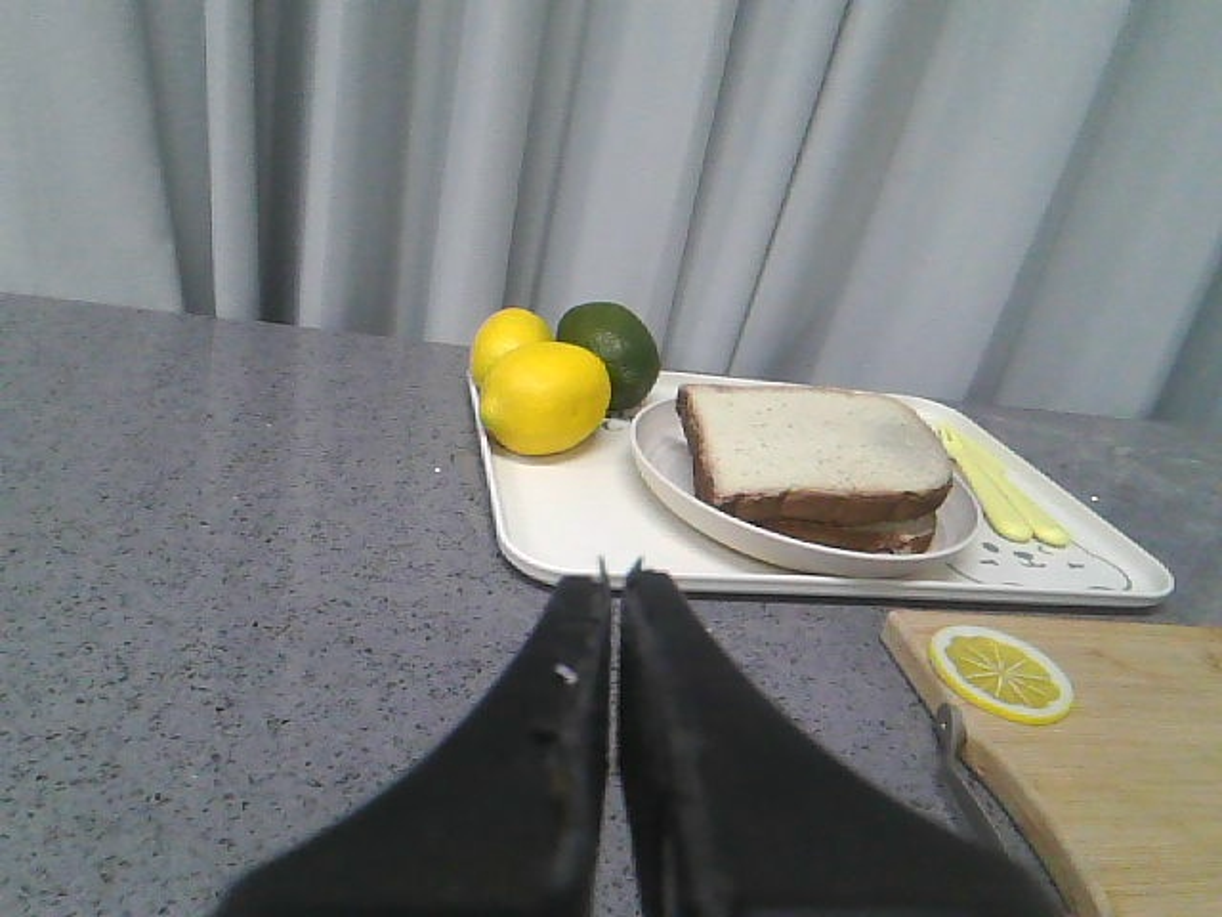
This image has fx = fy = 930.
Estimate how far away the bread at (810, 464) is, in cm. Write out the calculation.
Physical size: about 13.3 cm
Edge pixels: (689, 449), (949, 482)
Apparent size = sqrt((949 - 689)^2 + (482 - 449)^2) = 262 px
Depth = focal length * physical size / apparent size = 930 * 13.3 / 262 = 47.2 cm
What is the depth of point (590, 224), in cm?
69.4
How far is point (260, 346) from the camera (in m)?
0.616
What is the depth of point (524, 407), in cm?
50.7
